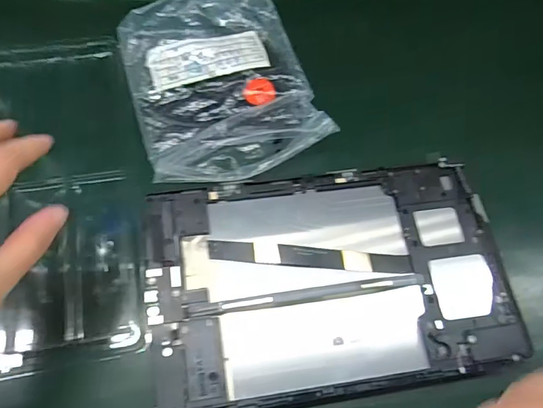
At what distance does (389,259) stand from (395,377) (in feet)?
0.253

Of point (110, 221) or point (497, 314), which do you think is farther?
point (110, 221)

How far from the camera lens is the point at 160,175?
0.323m

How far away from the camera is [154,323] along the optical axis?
0.881 feet

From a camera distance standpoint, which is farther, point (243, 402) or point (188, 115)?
point (188, 115)

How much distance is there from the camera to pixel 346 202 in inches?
12.50

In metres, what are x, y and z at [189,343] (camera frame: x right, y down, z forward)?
(-0.051, 0.086, 0.265)

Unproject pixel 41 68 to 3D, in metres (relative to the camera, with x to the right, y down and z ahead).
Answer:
(-0.192, -0.113, 0.365)

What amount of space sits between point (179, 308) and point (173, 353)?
27 millimetres

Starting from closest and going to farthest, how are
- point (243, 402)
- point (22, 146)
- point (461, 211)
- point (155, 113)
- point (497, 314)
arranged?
1. point (22, 146)
2. point (243, 402)
3. point (497, 314)
4. point (461, 211)
5. point (155, 113)

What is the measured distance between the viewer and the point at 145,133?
34.9cm

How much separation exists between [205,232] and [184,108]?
115 mm

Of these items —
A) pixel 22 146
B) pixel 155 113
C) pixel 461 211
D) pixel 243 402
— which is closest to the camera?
pixel 22 146

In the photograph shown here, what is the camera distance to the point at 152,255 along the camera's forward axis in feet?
0.948

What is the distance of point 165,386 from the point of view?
0.255 m

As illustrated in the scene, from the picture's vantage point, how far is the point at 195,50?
1.188 ft

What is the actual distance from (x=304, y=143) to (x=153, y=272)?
149 mm

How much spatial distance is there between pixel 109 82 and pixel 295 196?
191 mm

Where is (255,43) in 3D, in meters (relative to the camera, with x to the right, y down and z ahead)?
(-0.014, -0.137, 0.375)

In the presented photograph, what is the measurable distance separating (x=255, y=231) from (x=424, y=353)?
0.136 meters

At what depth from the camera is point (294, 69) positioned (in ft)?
1.231

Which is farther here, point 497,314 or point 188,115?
point 188,115

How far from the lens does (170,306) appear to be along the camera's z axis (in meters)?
0.274
